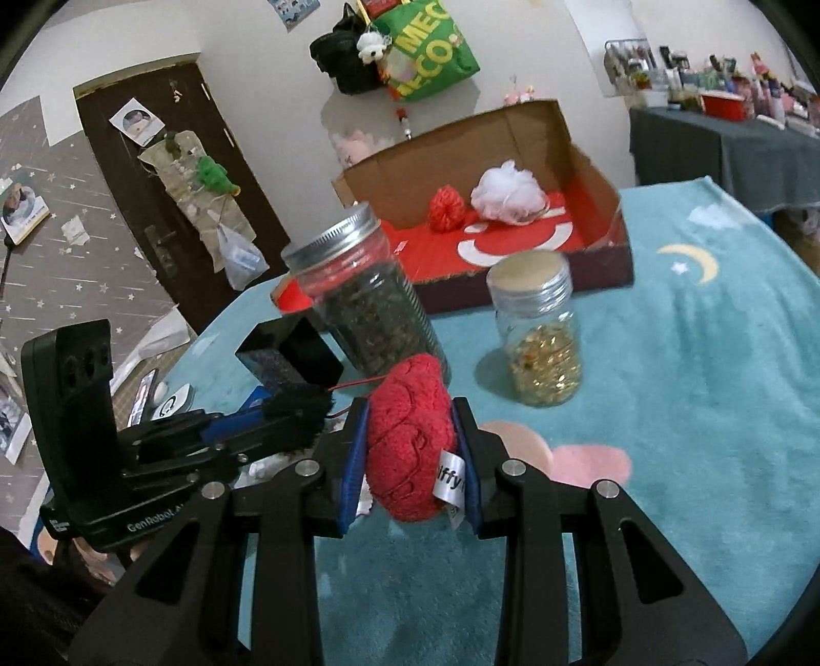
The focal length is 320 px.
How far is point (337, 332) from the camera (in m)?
0.174
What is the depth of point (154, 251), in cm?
100.9
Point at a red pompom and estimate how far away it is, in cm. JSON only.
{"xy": [448, 209], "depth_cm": 39.9}
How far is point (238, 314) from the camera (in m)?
0.593
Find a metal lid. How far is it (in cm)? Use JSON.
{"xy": [360, 223], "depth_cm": 14.8}
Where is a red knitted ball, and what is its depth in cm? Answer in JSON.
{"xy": [408, 421], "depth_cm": 10.2}
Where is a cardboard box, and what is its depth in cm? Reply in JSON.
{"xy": [400, 181], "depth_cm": 46.4}
